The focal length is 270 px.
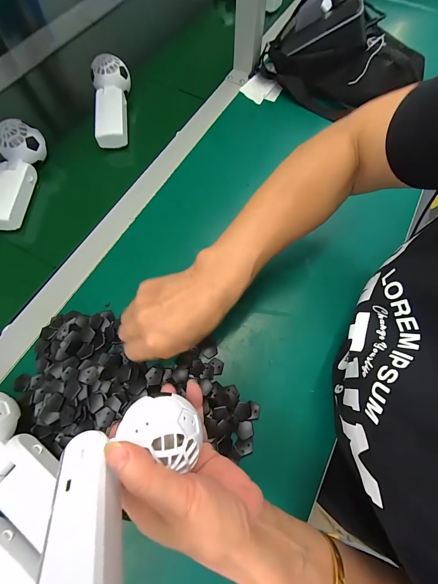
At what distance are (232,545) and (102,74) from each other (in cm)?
62.2

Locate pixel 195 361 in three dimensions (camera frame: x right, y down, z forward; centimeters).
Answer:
(-2.7, 8.0, 31.0)

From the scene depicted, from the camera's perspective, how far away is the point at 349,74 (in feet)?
1.48

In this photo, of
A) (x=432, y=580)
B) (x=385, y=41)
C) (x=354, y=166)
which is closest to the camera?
(x=432, y=580)

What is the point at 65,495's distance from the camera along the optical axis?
0.15 m

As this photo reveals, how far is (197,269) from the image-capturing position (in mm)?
253

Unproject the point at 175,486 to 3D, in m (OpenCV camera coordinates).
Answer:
(-0.026, 0.119, 0.165)

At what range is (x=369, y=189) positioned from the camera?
27.5 centimetres

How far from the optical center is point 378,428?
0.556 ft

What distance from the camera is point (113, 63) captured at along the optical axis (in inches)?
17.77

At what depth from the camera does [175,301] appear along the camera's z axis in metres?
0.24

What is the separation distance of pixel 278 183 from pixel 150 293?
0.519 feet

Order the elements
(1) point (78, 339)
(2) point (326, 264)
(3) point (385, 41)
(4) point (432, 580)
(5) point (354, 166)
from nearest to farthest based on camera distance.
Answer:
(4) point (432, 580), (5) point (354, 166), (1) point (78, 339), (2) point (326, 264), (3) point (385, 41)

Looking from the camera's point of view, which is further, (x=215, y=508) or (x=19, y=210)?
(x=19, y=210)

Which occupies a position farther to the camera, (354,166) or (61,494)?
(354,166)

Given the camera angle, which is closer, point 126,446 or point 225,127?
point 126,446

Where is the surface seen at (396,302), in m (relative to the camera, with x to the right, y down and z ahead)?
(0.127, 0.007, 0.193)

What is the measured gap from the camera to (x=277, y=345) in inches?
12.53

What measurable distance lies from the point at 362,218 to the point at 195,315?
0.29 meters

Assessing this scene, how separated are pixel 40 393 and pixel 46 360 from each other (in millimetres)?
35

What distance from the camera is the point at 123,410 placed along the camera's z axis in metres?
0.28

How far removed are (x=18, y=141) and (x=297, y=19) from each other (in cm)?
50.9

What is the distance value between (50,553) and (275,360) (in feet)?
0.79
